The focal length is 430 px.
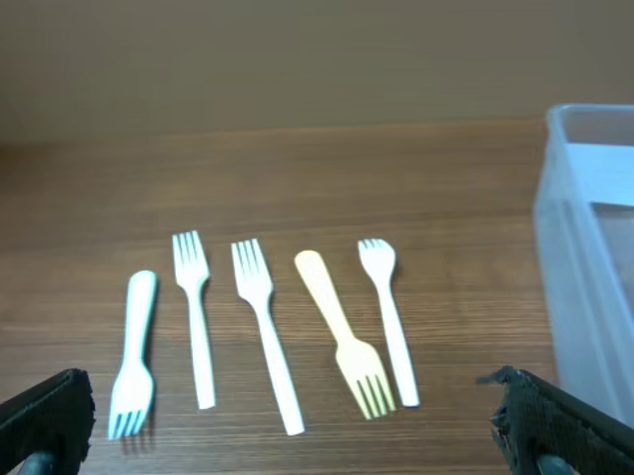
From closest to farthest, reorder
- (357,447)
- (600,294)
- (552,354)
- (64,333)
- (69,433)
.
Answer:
(69,433), (600,294), (357,447), (552,354), (64,333)

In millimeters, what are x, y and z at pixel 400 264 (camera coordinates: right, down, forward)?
(71, 23, 368)

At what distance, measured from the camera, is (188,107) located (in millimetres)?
597

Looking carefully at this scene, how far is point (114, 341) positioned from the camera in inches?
12.36

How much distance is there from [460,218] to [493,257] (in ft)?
0.200

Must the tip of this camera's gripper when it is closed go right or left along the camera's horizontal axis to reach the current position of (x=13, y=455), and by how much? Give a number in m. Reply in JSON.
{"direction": "left", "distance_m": 0.045}

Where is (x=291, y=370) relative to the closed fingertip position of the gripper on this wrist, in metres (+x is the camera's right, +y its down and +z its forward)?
(-0.013, 0.055, 0.192)

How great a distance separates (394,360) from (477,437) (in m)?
0.066

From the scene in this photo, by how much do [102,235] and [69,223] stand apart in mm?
51

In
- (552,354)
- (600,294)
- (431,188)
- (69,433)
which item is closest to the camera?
(69,433)

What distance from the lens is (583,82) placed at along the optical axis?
0.565 m

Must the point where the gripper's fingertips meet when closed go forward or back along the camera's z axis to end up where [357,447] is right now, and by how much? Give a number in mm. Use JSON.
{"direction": "forward", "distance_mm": 149}

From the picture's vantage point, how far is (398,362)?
0.287 metres

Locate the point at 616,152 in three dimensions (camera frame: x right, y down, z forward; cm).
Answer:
(25.6, -7.3, 37.4)

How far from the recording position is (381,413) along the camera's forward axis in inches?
10.25

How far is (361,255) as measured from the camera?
0.372 m

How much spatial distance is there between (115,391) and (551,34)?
60.1 cm

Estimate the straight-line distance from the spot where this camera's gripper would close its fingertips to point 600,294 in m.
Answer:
0.175

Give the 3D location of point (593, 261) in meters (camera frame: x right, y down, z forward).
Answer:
(0.138, 0.012, 0.218)

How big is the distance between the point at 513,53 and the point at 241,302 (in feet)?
1.522

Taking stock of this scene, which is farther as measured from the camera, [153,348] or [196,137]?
[196,137]

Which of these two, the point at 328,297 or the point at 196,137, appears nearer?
the point at 328,297

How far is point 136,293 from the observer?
0.346 m

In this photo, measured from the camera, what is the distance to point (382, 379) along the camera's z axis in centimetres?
27.5

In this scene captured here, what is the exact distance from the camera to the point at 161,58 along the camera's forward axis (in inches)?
21.88

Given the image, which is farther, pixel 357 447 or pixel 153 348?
pixel 153 348

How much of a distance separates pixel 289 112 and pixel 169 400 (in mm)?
433
